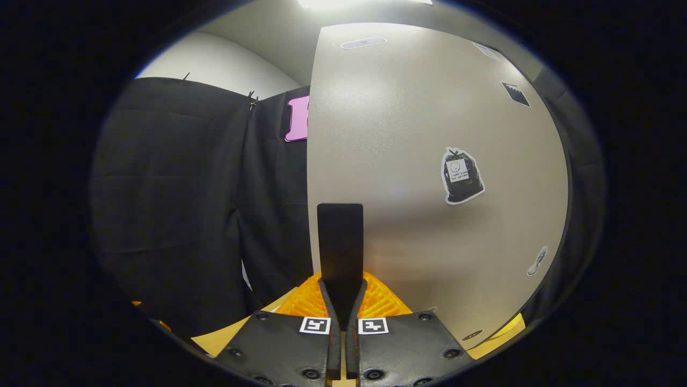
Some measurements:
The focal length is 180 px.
How far off is the dark upright handle located at (x=340, y=247) from whoever took this picture? Measure in inches.
From the viewpoint of this photo, the dark upright handle located at (x=340, y=247) is 4.4 inches away.

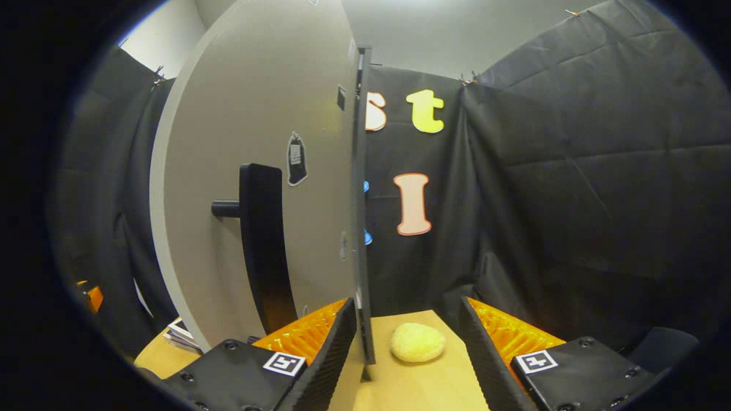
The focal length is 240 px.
How far off is the spot at pixel (x=561, y=333) from whoever took this picture? Measure in inches.
From the viewpoint of this photo, the spot at pixel (x=561, y=333) is 18.7 inches away.

